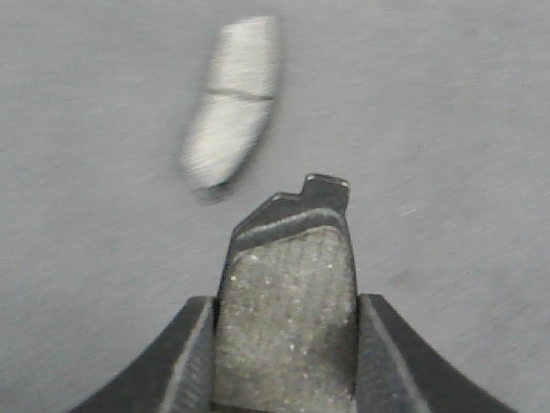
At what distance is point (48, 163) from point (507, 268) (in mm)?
270

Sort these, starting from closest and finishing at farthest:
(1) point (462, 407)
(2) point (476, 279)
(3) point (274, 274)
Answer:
(1) point (462, 407) < (3) point (274, 274) < (2) point (476, 279)

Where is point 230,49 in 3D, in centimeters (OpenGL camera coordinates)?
(-2.5, 9.0, -30.0)

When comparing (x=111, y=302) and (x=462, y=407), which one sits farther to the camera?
(x=111, y=302)

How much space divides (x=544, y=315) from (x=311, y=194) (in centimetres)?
22.6

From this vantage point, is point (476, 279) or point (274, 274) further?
point (476, 279)

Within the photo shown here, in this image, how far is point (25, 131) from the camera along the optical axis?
0.31 meters

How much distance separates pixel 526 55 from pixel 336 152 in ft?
0.42

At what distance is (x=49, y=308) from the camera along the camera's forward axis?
0.30m

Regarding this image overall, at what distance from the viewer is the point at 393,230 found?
0.975 feet

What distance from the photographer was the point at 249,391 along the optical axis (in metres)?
0.12

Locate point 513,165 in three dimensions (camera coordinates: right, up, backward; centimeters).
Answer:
(13.8, 2.4, -29.8)

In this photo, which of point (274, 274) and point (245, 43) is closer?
point (274, 274)

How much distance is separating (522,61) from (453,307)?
151 millimetres

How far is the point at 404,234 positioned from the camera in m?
0.30

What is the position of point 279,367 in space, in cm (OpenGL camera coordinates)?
(0.1, -3.5, -11.5)

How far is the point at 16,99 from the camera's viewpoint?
1.028ft

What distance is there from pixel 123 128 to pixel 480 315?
231 mm

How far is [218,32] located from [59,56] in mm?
97

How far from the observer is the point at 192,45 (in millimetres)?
314

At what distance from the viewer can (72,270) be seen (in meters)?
0.30

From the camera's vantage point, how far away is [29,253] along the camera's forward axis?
0.990ft

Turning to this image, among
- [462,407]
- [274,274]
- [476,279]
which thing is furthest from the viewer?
[476,279]
